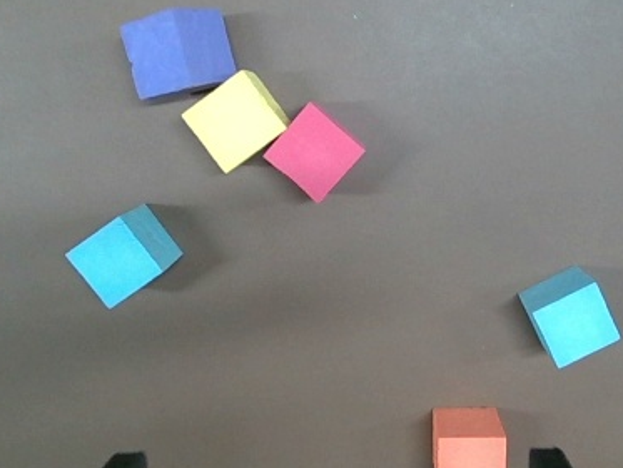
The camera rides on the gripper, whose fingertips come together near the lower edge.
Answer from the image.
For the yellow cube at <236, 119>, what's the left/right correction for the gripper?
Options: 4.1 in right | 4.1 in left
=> 4.1 in left
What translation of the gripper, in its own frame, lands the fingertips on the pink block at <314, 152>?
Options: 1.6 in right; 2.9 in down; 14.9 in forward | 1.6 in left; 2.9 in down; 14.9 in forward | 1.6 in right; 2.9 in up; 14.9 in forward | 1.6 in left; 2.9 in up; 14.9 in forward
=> 1.6 in left; 2.9 in up; 14.9 in forward
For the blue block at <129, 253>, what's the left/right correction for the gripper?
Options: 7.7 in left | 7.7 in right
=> 7.7 in left
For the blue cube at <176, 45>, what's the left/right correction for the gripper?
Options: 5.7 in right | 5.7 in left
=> 5.7 in left
